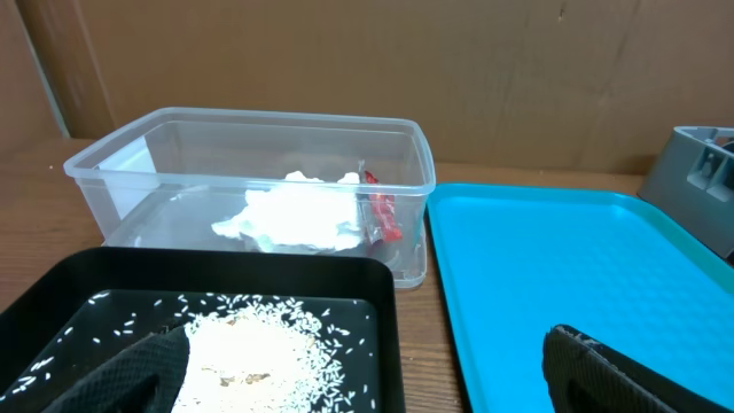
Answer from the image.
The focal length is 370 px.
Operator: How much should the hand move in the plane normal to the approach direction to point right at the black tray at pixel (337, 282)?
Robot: It's 2.6 centimeters to the left and 12.9 centimeters down.
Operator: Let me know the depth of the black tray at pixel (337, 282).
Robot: 32.5 centimeters.
